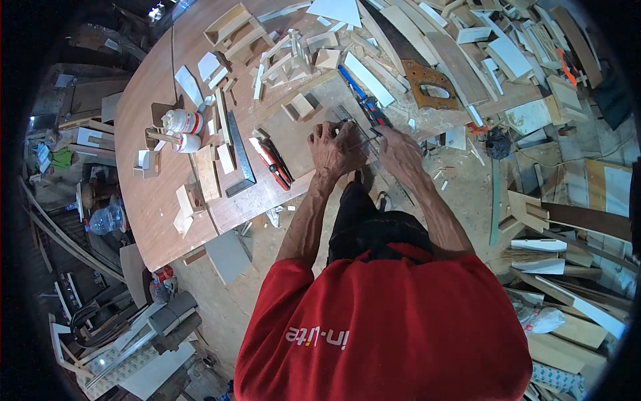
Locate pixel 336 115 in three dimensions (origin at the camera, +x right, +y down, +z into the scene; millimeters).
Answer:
(11, -224, 467)

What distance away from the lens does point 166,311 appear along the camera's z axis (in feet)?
4.844

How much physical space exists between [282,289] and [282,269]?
0.050 m

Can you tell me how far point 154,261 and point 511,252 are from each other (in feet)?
7.960

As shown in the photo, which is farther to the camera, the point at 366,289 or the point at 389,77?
the point at 389,77

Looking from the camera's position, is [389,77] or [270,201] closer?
[389,77]

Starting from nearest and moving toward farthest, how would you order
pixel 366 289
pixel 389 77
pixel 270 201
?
pixel 366 289 → pixel 389 77 → pixel 270 201

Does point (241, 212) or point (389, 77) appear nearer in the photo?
point (389, 77)

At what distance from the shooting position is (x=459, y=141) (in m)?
1.033

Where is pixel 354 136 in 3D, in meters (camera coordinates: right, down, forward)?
(0.053, -0.166, 0.461)

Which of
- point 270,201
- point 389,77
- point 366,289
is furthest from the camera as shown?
point 270,201

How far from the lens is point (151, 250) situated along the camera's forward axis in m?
0.749

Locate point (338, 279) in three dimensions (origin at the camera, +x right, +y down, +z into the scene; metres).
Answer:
(0.010, 0.106, 0.293)

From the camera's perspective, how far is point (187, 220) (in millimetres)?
642

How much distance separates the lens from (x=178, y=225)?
0.656 m

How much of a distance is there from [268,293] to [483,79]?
736 millimetres

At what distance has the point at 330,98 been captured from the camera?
462mm

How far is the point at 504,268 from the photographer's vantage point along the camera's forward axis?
46.61 inches

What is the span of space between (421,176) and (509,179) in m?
1.345

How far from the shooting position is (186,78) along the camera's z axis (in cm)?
53.5

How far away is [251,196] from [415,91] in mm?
524

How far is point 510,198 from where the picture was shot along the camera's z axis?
1.058 metres

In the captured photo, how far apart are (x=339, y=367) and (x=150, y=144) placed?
970 mm
